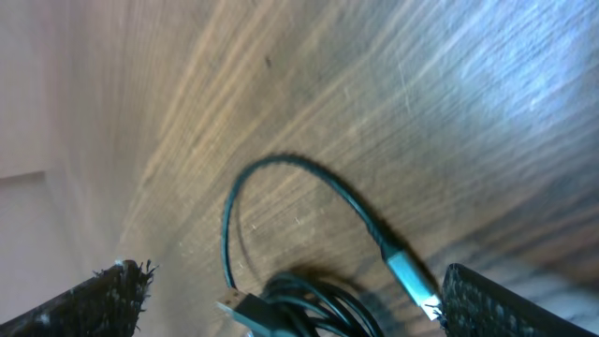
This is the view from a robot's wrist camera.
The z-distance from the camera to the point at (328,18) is 4.9 inches.
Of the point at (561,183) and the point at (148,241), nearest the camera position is the point at (561,183).
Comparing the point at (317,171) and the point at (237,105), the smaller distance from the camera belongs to the point at (317,171).
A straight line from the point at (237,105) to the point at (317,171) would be 2.6 inches long.
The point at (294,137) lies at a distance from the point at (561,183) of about 4.1 inches.
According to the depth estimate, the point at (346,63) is 4.9 inches from the camera.
